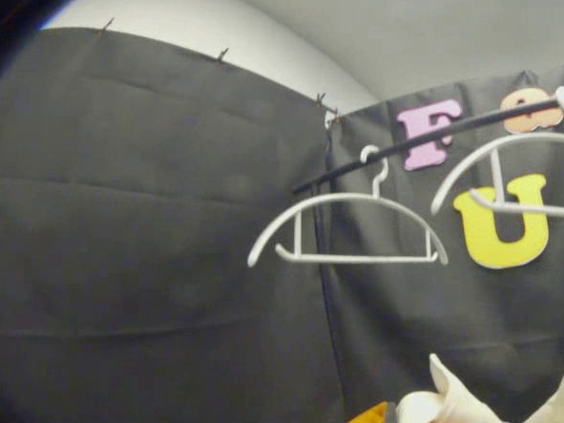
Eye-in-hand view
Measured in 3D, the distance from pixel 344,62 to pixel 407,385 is 3044 millimeters.
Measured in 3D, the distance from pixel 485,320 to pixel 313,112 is 1429 millimeters.
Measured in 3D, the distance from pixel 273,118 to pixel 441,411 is 1419 millimeters.
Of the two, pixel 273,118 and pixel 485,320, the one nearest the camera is pixel 485,320.
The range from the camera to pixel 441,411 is 82 millimeters.
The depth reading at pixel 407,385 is 818 millimeters.
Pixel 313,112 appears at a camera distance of 1625 millimeters.
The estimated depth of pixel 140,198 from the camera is 834 millimeters.
